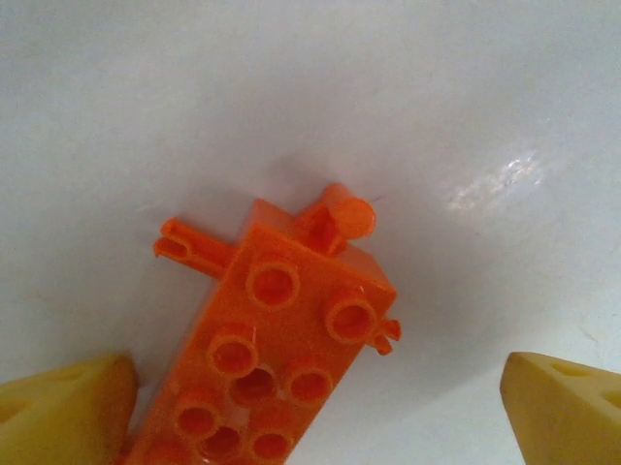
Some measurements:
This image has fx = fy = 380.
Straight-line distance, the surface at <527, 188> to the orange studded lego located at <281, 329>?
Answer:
Approx. 66 mm.
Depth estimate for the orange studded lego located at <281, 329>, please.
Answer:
Approx. 74 mm.
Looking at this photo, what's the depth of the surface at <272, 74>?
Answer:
Approx. 76 mm.
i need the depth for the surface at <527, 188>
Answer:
Approx. 90 mm.
